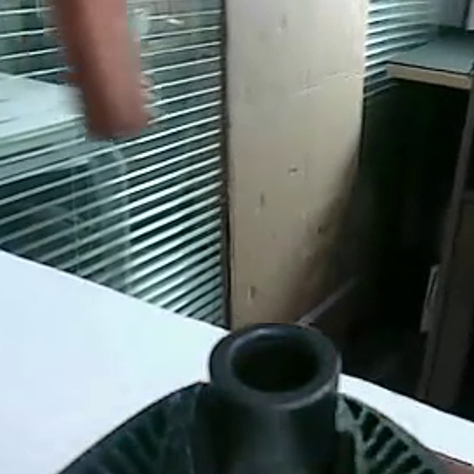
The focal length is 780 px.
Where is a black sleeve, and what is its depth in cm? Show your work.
Pixel: (275, 434)
Edges: (217, 443), (337, 443)
Apparent span = 337 - 217 = 120 px
Actual span ≈ 1.9 cm
Depth = focal length × actual span / apparent span = 780 × 1.9 / 120 = 12.3 cm
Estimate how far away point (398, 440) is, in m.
0.12
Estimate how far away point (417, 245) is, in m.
2.00
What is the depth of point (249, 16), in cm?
119.2
